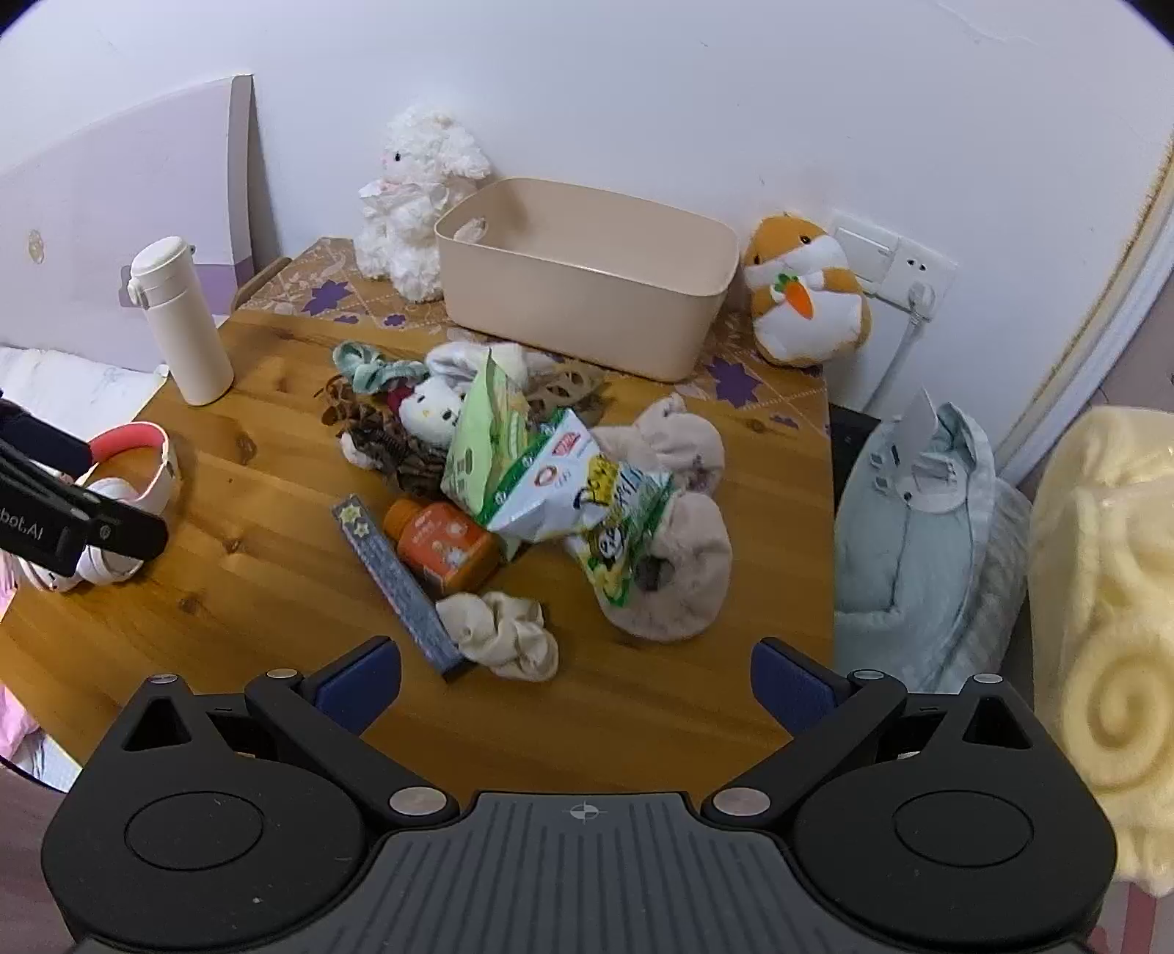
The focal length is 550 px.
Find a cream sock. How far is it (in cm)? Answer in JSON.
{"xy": [507, 635], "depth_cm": 33.2}
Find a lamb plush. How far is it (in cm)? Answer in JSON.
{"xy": [417, 197], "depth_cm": 51.0}
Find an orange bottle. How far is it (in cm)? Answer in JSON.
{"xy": [444, 547], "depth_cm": 36.8}
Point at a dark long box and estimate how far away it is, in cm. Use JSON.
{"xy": [400, 583], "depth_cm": 36.6}
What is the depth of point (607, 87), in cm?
46.8
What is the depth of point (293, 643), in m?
0.350
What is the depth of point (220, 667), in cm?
32.8
